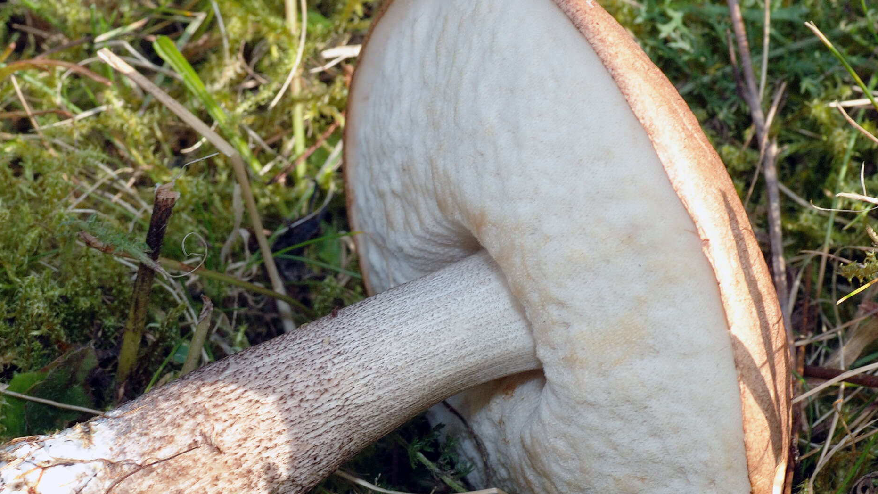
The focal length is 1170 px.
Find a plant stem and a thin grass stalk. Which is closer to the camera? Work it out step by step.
Plant stem: pixel (144, 288), depth: about 20.3 cm
Thin grass stalk: pixel (294, 33), depth: about 25.6 cm
Compare the depths: 20.3 < 25.6
Closer: plant stem
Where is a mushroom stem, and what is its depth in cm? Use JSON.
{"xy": [176, 457], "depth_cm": 17.9}
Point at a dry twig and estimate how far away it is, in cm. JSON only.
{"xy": [235, 165], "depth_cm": 22.2}
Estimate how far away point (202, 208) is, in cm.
23.9
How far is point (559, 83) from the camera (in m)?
0.16
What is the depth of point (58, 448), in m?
0.18
